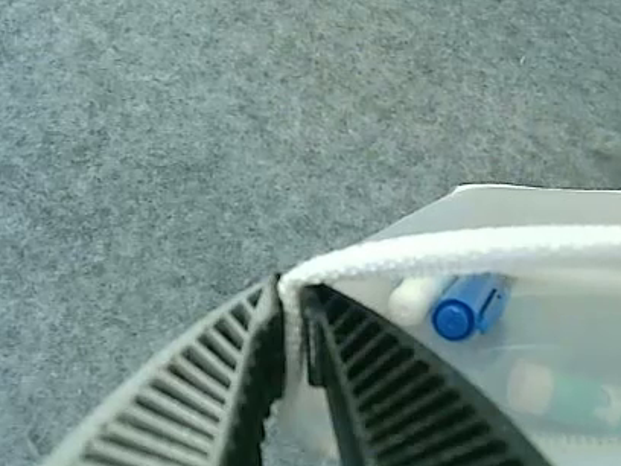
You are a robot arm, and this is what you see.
What's the z-distance of point (x=609, y=108) from the camera?
Roughly 339 millimeters from the viewpoint.
need distance point (x=159, y=291) to point (x=166, y=8)
Around 148 millimeters.
Could you estimate how far point (x=20, y=78) is from the camera?
331 millimeters or so.
Distance between point (x=187, y=29) and point (x=20, y=78) please
About 80 millimeters, straight-line.
Range to point (x=187, y=29)?
Somewhere near 345 millimeters.
Give the depth of point (x=245, y=244) relative to the camera.
Around 303 millimeters.
Report the depth value at point (x=487, y=349).
It's about 252 millimeters away.
which of point (x=166, y=8) and point (x=159, y=291) does the camera see from farther away
Point (x=166, y=8) is deeper.
